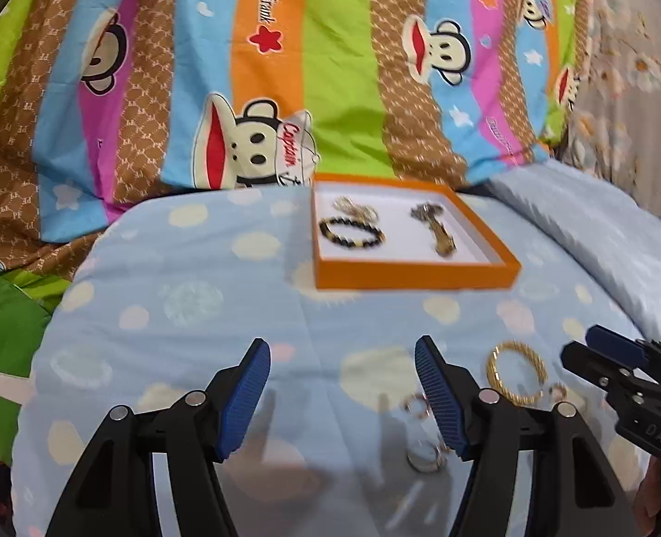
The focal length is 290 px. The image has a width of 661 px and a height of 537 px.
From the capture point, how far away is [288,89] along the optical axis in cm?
42.0

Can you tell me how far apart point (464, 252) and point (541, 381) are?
0.18 meters

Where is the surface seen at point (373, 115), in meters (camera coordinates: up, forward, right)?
(0.279, 0.462, 0.076)

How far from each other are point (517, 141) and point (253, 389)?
2.587ft

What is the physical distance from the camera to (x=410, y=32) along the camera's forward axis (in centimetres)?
45.4

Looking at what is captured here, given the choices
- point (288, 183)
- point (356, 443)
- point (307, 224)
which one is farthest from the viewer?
point (288, 183)

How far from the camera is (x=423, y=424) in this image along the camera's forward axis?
0.496 feet

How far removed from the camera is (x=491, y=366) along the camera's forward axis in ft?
0.59

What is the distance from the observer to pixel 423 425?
15.1cm

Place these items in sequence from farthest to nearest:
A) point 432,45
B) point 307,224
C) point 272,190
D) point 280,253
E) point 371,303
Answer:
1. point 432,45
2. point 272,190
3. point 307,224
4. point 280,253
5. point 371,303

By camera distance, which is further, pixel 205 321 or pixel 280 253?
pixel 280 253

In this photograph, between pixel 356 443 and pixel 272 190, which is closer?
pixel 356 443

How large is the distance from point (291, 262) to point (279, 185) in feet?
0.59

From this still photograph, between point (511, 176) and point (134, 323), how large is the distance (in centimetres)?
64.9

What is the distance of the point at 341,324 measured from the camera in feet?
0.70

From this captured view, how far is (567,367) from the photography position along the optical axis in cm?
12.1

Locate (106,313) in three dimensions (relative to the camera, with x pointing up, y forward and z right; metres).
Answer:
(-0.039, 0.189, -0.195)

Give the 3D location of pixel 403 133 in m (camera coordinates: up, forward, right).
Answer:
(0.258, 0.490, 0.139)

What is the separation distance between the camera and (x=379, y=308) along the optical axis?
227 mm

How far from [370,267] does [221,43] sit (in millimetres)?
454

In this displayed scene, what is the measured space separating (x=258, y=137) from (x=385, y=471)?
1.489 ft

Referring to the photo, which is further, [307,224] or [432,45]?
[432,45]

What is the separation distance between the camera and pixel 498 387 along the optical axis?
0.546 feet
